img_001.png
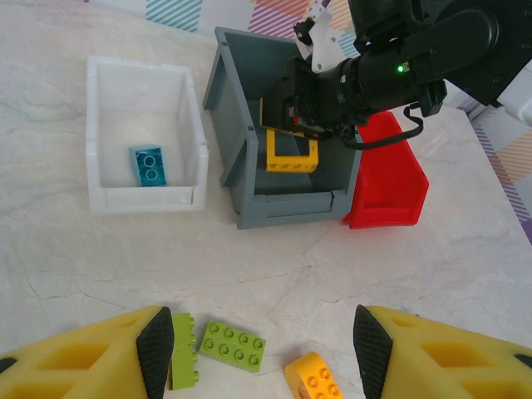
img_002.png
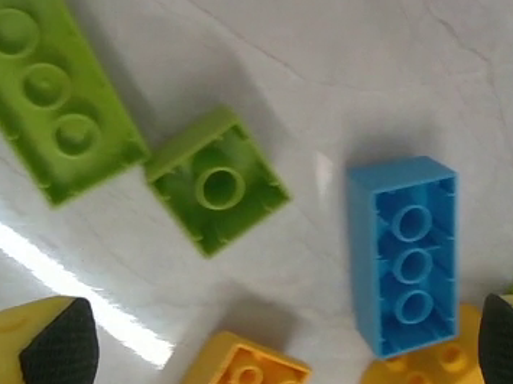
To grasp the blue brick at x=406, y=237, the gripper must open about 37 mm.
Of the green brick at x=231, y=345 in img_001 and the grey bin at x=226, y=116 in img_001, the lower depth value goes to the green brick.
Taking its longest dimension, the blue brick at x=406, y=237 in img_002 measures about 67 mm.
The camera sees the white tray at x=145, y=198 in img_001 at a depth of 349 mm.
